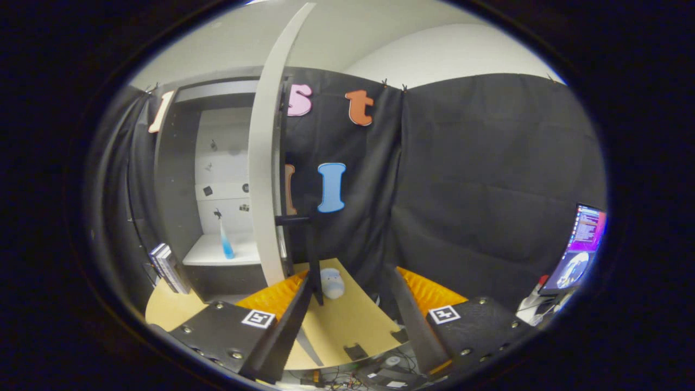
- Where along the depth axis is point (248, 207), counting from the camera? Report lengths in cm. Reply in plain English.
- Approximately 66.0 cm.
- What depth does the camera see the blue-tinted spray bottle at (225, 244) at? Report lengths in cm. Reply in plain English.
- 44.1 cm.
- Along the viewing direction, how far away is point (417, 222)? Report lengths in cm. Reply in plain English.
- Depth: 100.8 cm.
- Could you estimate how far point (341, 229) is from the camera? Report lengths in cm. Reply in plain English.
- Approximately 111.9 cm.
